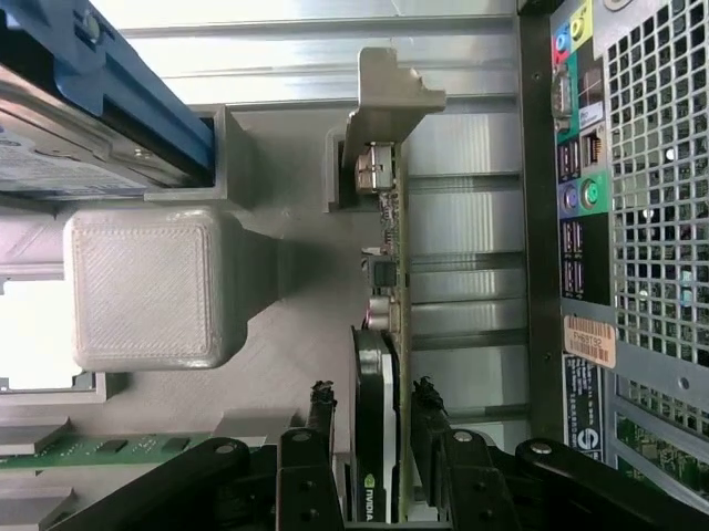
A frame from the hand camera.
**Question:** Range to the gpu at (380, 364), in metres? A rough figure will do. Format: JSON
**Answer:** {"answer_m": 0.14}

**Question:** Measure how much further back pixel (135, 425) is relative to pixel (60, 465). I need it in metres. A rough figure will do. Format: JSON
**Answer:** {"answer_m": 0.03}

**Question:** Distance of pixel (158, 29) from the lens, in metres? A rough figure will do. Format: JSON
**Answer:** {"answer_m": 0.21}

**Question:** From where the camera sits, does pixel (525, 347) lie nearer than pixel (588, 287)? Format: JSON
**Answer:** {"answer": false}

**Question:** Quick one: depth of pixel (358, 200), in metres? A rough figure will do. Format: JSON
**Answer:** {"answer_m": 0.20}

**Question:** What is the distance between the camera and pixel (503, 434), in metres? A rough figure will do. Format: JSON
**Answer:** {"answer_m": 0.23}

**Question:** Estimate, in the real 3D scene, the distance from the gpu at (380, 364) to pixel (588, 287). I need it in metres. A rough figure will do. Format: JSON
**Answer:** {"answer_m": 0.10}

